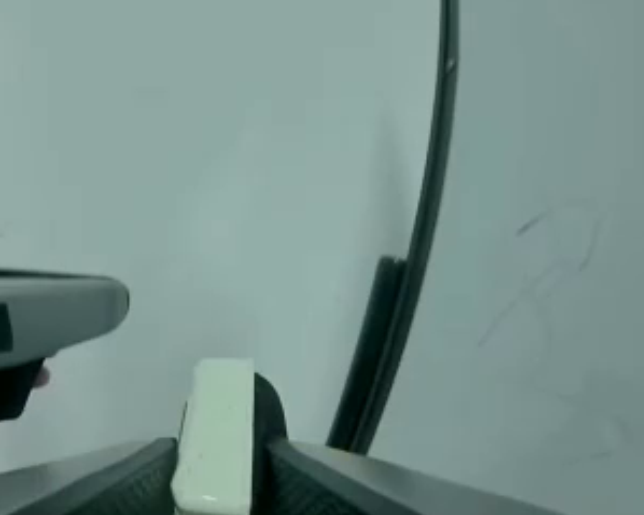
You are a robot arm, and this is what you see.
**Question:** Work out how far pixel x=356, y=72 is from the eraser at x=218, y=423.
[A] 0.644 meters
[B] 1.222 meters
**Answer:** [A]

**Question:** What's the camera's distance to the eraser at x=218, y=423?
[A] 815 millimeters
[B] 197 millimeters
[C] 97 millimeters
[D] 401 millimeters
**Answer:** [C]

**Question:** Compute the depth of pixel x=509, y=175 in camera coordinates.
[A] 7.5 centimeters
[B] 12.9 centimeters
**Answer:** [B]

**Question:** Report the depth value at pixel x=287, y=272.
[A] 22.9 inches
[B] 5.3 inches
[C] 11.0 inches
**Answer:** [A]

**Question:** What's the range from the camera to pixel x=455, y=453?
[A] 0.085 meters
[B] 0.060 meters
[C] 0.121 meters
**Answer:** [C]

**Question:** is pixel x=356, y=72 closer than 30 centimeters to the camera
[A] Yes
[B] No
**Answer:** [B]

